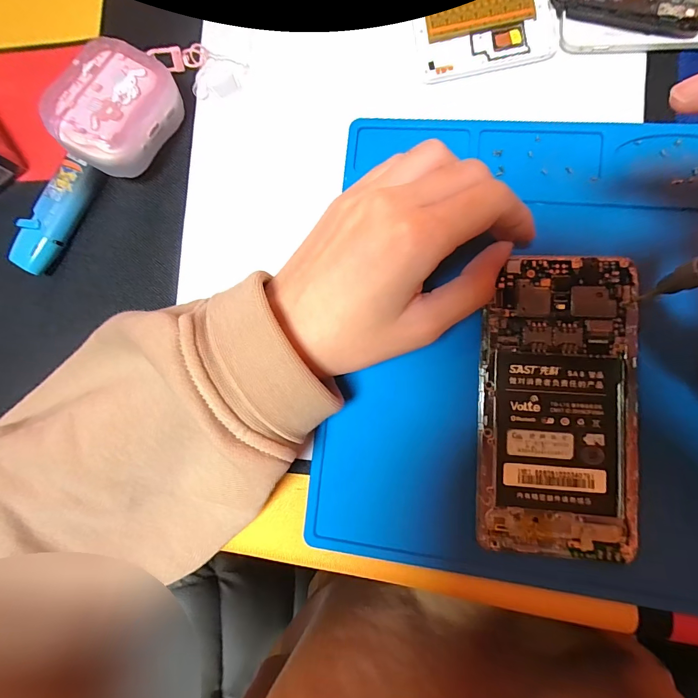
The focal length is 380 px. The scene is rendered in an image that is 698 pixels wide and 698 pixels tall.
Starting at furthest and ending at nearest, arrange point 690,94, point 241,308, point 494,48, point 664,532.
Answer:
point 494,48, point 664,532, point 241,308, point 690,94

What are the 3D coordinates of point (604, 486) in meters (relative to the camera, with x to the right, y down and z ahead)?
(0.119, 0.064, 0.176)

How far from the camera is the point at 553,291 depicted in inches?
7.17

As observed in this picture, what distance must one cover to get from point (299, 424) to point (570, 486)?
0.429 ft

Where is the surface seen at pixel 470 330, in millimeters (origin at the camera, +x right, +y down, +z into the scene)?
(61, -9, 190)

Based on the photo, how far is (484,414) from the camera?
184mm

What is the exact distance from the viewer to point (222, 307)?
16.0 centimetres

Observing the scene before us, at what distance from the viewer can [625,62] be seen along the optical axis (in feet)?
0.63

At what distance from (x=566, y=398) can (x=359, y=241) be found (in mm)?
125

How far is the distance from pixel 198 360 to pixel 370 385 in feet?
0.29

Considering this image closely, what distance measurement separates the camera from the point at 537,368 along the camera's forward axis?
7.22 inches

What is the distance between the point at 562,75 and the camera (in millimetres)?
194

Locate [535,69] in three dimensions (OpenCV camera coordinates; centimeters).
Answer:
(9.6, -14.4, 19.5)

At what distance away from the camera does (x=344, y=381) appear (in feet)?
0.65

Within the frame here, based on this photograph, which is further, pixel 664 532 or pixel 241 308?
pixel 664 532

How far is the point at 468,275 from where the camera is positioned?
0.534 ft

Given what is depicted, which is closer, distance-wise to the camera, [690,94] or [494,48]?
[690,94]

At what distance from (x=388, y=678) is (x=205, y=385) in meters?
0.23

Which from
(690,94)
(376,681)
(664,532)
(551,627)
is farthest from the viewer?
(551,627)

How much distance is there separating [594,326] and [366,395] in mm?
115

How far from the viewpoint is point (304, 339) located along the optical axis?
0.16 meters

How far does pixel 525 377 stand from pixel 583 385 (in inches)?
1.04

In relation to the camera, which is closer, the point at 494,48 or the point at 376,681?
the point at 494,48
